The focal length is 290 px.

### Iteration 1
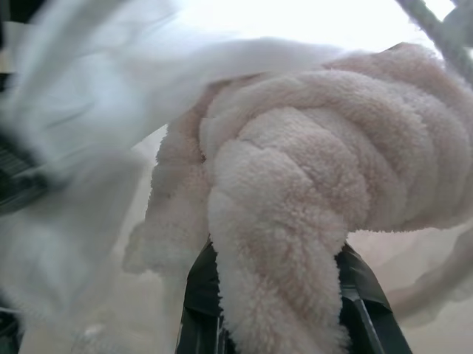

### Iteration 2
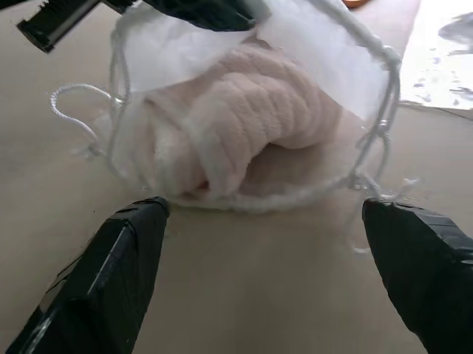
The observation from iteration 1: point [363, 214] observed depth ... 6.2 cm.
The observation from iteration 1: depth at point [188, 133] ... 10.5 cm.
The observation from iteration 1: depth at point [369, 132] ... 6.2 cm.
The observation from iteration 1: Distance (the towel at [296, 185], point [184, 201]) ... 5.3 cm.
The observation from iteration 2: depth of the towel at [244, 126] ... 15.1 cm.
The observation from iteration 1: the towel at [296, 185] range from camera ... 5.6 cm.
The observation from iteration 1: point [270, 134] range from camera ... 6.3 cm.
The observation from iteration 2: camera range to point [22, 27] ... 13.7 cm.
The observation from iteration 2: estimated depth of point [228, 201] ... 18.1 cm.
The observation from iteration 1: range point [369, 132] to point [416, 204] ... 2.4 cm.
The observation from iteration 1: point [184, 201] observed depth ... 9.9 cm.
